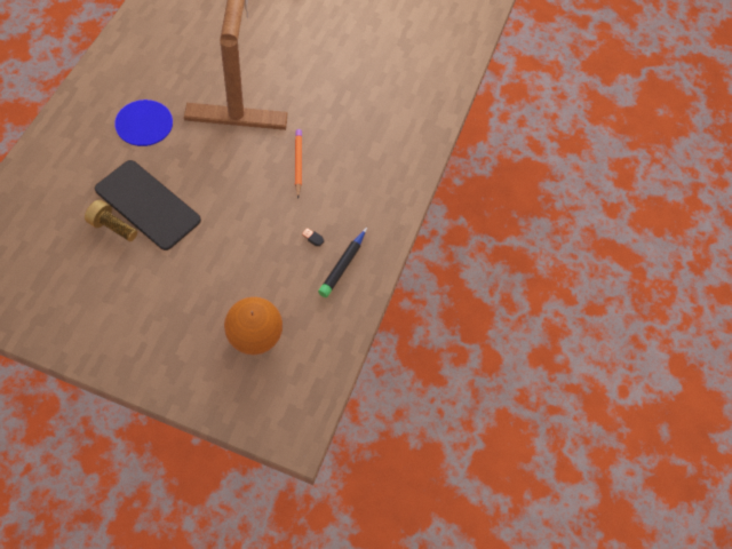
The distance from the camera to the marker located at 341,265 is 1.1m.
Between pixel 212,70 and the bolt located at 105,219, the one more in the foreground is the bolt located at 105,219.
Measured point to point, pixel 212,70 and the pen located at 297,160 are 0.2m apart.
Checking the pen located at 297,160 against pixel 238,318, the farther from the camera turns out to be the pen located at 297,160.
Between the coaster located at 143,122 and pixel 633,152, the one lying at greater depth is pixel 633,152.
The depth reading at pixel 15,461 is 1.6m.
